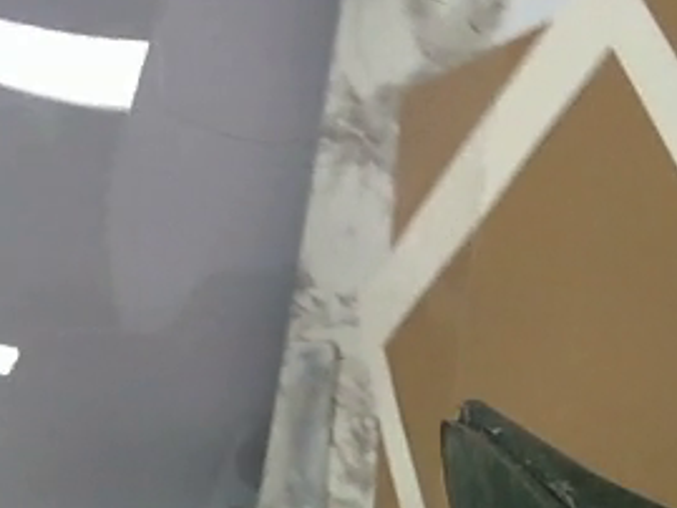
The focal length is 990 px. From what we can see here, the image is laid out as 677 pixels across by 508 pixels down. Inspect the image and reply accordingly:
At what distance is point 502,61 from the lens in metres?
0.584

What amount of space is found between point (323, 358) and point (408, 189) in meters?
0.161

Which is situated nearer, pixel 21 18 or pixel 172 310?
pixel 21 18

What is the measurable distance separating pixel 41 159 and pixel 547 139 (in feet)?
1.390

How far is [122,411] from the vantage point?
0.832 metres

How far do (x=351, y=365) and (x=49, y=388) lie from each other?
0.272 m

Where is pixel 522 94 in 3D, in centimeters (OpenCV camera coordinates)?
(9.9, -8.7, 56.1)

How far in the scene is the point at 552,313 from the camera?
51.2 cm

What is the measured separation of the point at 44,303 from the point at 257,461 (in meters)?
0.244

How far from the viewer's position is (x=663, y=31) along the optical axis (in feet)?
1.532

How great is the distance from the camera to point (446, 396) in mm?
590

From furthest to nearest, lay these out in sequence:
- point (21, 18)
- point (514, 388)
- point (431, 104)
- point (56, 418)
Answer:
point (56, 418)
point (21, 18)
point (431, 104)
point (514, 388)

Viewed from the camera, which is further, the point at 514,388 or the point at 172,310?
the point at 172,310

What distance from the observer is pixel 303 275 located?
80.8 cm

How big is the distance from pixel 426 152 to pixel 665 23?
0.684 ft

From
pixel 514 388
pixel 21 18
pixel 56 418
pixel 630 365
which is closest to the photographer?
pixel 630 365

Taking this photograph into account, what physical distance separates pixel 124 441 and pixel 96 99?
0.960 feet

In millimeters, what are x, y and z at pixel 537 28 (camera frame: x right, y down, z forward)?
(106, -122, 557)

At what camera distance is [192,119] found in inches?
32.18

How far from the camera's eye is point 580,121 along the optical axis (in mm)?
512

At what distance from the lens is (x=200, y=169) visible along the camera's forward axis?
82.5 centimetres

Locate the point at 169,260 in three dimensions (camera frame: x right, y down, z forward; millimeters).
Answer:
(-144, 6, 827)
